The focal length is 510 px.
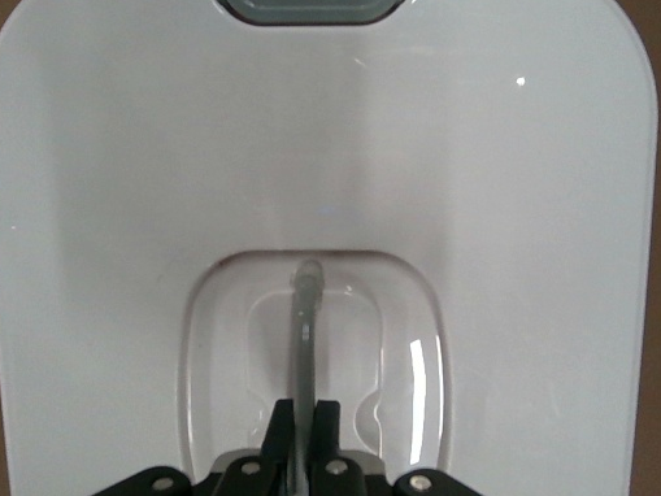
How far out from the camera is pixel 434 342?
17.9 cm

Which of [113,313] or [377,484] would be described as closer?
[377,484]

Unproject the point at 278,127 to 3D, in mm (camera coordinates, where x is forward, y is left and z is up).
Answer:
(173, 18, 41)

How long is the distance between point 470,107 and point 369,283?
69 mm

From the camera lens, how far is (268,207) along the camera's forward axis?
17.7 centimetres

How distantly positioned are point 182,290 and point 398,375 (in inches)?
3.31

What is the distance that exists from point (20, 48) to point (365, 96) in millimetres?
118

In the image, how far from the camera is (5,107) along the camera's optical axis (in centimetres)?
17.6

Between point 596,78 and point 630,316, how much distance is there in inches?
3.29

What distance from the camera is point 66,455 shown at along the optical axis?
0.19 m

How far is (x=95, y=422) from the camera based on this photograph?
0.613 feet

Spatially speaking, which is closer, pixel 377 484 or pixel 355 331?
pixel 377 484

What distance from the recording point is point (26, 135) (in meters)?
0.18

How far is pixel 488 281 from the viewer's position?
6.85 inches

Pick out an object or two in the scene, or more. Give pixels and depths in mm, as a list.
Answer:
- lid (503, 200): 170 mm

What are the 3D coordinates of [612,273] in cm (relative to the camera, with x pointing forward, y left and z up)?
(17.4, -9.9, -0.9)

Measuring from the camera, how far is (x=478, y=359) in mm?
177

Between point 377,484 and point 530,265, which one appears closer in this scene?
point 377,484
